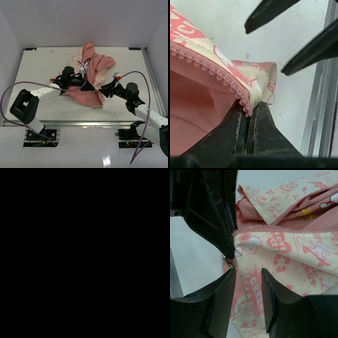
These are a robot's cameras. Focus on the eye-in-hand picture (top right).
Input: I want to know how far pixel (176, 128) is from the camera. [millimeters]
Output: 241 mm
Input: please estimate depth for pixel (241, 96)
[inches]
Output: 4.9 in
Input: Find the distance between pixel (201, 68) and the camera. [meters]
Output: 0.129 m
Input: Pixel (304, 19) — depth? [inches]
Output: 17.1 in
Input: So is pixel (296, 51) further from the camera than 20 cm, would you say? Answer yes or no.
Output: yes
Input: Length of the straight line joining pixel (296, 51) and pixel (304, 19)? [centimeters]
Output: 6.1 cm
